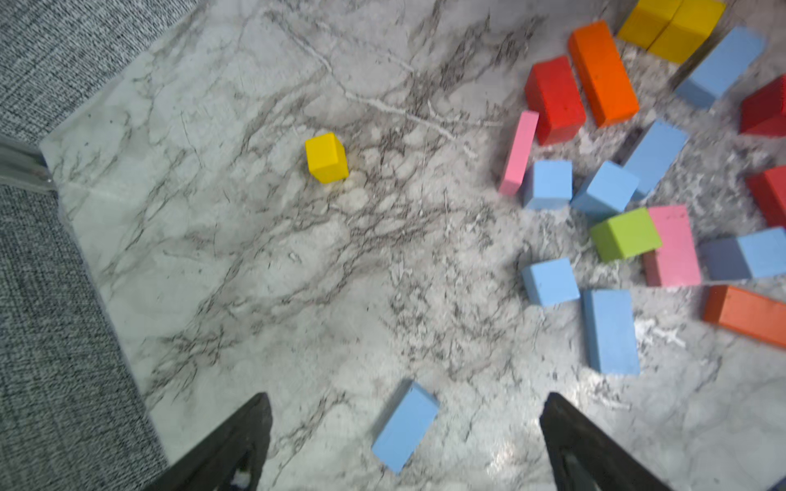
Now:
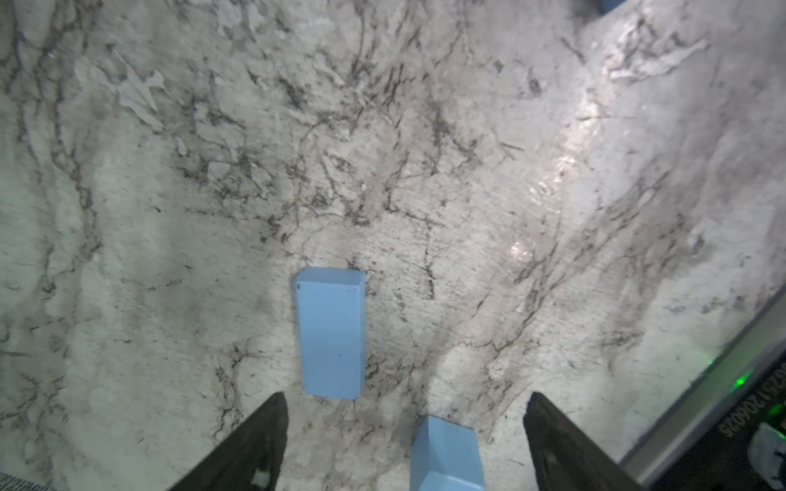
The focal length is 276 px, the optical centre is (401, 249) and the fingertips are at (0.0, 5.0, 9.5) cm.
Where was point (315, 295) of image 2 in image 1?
[411, 400]
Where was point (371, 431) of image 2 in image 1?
out of view
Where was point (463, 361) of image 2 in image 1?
out of view
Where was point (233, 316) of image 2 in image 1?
[358, 377]
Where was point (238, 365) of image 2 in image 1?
[336, 405]
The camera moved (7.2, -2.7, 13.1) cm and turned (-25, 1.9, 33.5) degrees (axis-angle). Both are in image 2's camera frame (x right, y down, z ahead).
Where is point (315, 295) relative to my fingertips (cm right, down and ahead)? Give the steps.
Match in image 1: (411, 400)
Lens distortion: small
Without the rotation = (411, 400) rotated by (25, -1.9, -33.5) degrees = (442, 249)
Shift in x = 442 - 315 = 127 px
Pixels from centre = 442 - 401 = 41 px
Depth = (focal length * move right - pixels from centre * move ahead) / shift = (276 * 7.2 - 41 * 13.1) / 127 = (1987.2 - 537.1) / 127 = 1450.1 / 127 = 11.4 cm
Right of the camera = (x - centre x) * depth / focal length = (315 - 401) * 11.4 / 276 = -3.6 cm
Down from the camera = (y - centre y) * depth / focal length = (295 - 249) * 11.4 / 276 = 1.9 cm
Offset = (right, down, depth) - fingertips = (-3.6, 1.9, 11.4) - (0.0, 5.0, 9.5) = (-3.6, -3.1, 1.9) cm
Is that point where the fingertips would close? no
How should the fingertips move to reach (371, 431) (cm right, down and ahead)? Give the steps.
Match in image 1: out of view, so can't triangulate
Depth ≈ 16.3 cm
Right of the camera ≈ -1.8 cm
Down from the camera ≈ 10.1 cm
Offset = (right, down, depth) - fingertips = (-1.8, 10.1, 16.3) - (0.0, 5.0, 9.5) = (-1.8, 5.1, 6.8) cm
Is that point where the fingertips would close? no
